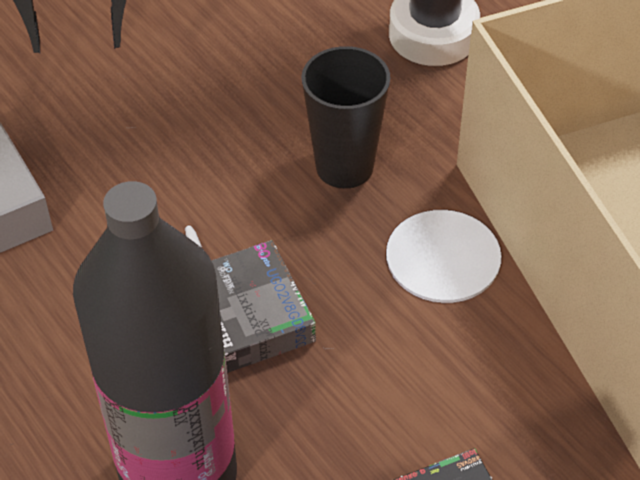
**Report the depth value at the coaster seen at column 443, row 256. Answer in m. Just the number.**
1.126

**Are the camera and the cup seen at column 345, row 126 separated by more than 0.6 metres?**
yes

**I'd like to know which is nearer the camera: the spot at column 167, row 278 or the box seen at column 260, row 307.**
spot at column 167, row 278

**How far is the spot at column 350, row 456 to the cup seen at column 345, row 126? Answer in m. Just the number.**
0.272

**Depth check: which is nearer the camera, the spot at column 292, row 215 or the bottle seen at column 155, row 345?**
bottle seen at column 155, row 345

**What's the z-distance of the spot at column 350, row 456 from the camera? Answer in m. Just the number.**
1.012

